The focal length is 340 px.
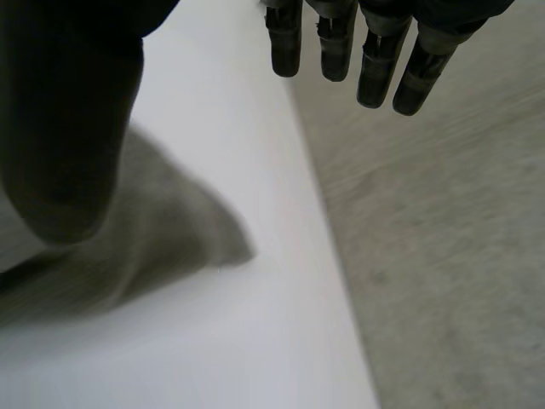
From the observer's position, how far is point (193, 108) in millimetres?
471

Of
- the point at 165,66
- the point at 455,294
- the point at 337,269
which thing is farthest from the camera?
the point at 337,269

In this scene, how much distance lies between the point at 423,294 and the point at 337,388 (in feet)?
0.707

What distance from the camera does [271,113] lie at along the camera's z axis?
68.1 centimetres

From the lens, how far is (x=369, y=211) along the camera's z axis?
2.160ft

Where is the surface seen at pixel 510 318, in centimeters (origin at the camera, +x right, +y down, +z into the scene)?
(36.5, 17.6, 50.3)

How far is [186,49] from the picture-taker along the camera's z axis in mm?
510

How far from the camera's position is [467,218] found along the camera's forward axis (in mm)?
556

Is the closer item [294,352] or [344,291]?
[294,352]

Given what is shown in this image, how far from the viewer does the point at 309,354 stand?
49.3cm

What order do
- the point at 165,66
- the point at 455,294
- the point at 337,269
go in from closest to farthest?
the point at 165,66
the point at 455,294
the point at 337,269

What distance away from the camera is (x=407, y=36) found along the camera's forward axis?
26.00 inches

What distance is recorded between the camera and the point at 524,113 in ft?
1.741

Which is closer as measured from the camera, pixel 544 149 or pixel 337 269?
pixel 544 149

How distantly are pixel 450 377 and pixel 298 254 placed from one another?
1.031 feet

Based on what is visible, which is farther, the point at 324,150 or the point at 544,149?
the point at 324,150

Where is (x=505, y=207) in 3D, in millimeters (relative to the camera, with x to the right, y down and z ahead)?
(374, 9, 527)

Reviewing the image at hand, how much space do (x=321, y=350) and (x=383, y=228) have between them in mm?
254

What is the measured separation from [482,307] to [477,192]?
0.184m

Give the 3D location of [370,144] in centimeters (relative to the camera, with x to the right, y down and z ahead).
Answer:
(20.4, -11.6, 67.7)

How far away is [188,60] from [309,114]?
347mm

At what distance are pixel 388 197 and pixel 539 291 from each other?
267 mm

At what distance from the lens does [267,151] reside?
609mm
